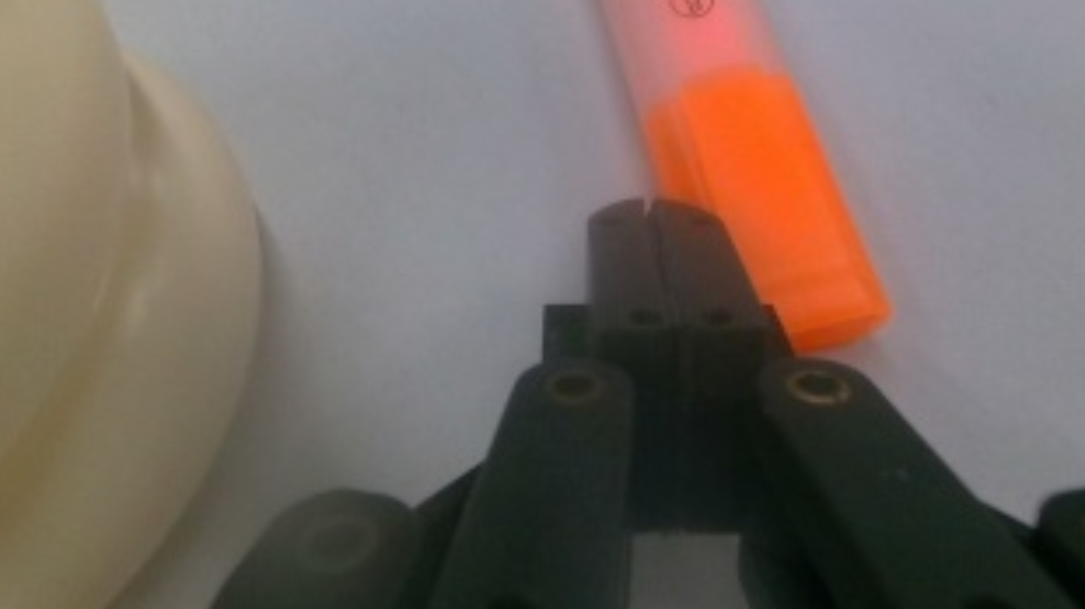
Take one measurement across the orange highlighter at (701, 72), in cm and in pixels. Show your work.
Actual size ≈ 2.5 cm
Edge pixels: (634, 102), (772, 42)
Size in the image = √((772 - 634)² + (102 - 42)²) = 150 px
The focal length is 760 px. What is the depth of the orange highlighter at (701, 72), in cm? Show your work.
Depth = focal length × actual size / size in the image = 760 × 2.5 / 150 = 12.7 cm
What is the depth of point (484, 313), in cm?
11.5
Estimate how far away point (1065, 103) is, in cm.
12.3
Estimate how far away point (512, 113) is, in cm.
13.2
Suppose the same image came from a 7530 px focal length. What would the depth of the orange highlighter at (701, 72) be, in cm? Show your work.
Depth = focal length × actual size / size in the image = 7530 × 2.5 / 150 = 125.5 cm
